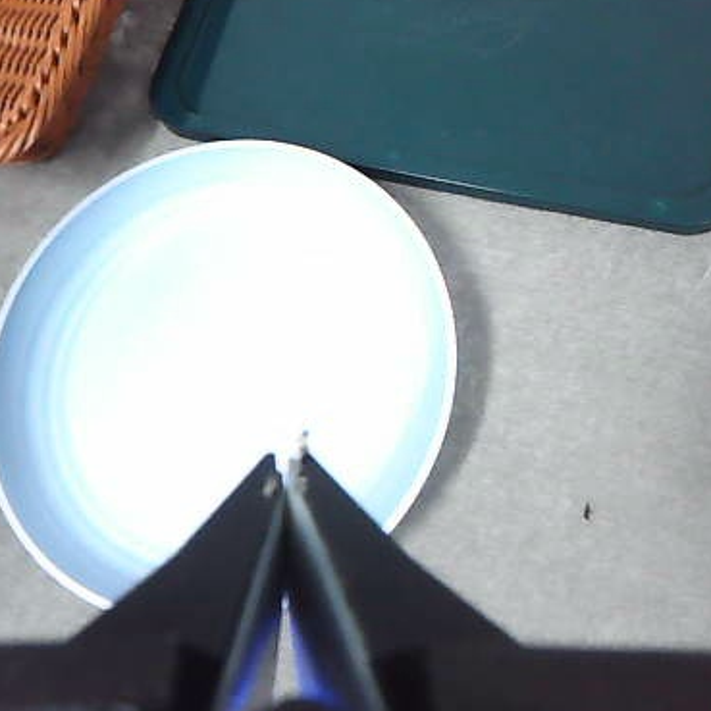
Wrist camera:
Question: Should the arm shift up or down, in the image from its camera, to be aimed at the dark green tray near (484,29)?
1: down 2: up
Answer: 2

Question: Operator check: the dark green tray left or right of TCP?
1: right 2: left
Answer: 1

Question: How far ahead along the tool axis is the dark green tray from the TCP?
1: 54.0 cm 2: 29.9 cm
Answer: 2

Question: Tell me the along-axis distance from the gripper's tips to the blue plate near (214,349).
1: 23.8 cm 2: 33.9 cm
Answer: 1

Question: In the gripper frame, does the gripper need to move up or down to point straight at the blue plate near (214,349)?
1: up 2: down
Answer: 2

